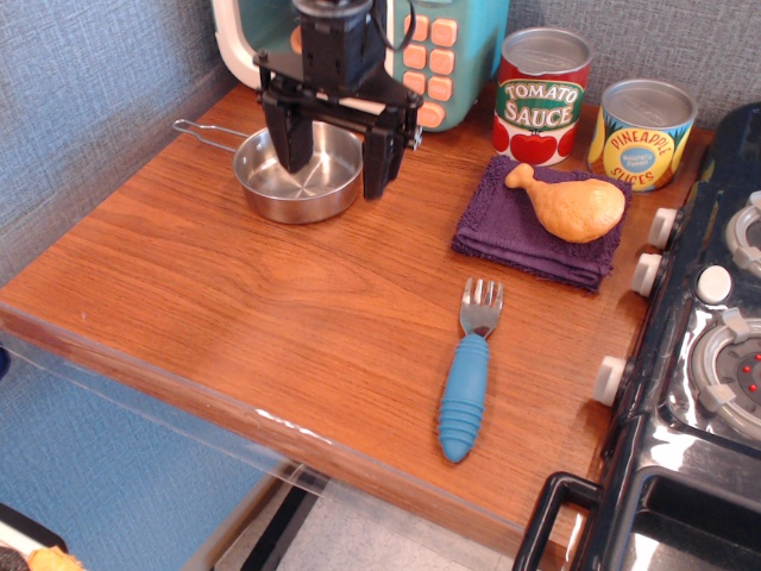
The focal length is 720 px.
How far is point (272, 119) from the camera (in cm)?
41.6
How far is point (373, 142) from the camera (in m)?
0.39
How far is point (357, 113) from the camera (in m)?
0.40
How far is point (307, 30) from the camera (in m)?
0.37
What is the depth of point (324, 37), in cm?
36.8
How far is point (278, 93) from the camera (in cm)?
40.7
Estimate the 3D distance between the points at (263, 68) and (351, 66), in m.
0.06
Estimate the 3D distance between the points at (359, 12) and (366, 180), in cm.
9.3
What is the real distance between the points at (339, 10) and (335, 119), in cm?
7.0
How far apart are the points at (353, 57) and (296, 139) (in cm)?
7.6
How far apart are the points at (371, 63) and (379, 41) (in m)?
0.01
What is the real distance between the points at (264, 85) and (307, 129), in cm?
3.8
